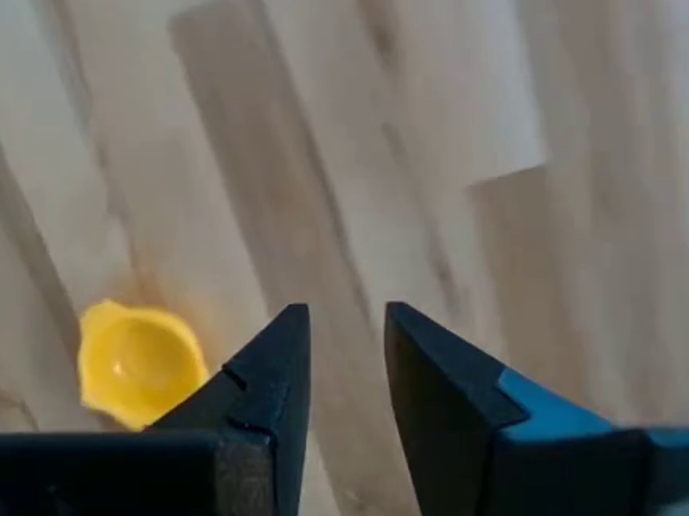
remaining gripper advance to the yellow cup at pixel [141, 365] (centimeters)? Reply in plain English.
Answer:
The axial distance from the jaws to the yellow cup at pixel [141, 365] is 10.1 centimeters.
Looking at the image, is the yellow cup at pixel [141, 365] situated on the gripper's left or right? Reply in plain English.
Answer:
With the gripper as reference, the yellow cup at pixel [141, 365] sits to the left.
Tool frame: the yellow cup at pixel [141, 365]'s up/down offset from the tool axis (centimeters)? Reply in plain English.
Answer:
Aligning the fingers with the yellow cup at pixel [141, 365], as seen in the wrist camera, takes a vertical move of 8.1 centimeters down.
